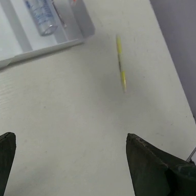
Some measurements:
[request] How far should the hand move laterally to line up with the yellow-green pen at column 121, row 67? Use cm. A rough figure will do.
[reply] right 12 cm
[request] Is the gripper going to be short of the yellow-green pen at column 121, row 67 even after moving 20 cm in the direction it points?
[reply] yes
